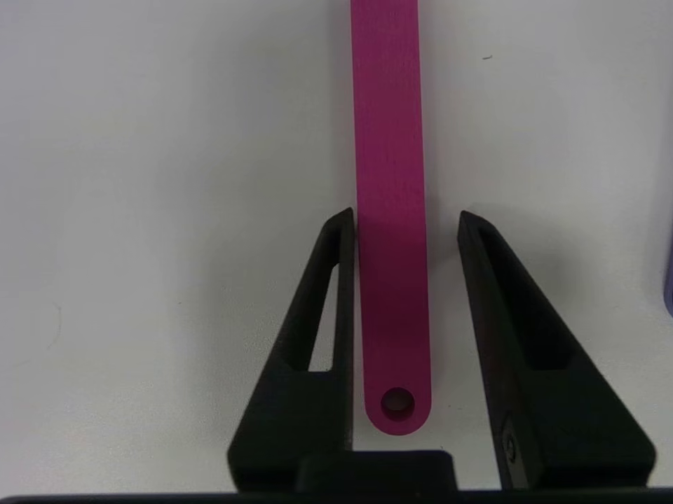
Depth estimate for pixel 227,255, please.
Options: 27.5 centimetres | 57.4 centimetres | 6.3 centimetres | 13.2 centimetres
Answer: 13.2 centimetres
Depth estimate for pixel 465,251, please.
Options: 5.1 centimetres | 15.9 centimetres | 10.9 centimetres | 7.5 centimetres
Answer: 10.9 centimetres
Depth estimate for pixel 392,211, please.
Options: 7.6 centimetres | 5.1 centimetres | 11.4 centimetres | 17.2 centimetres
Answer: 11.4 centimetres
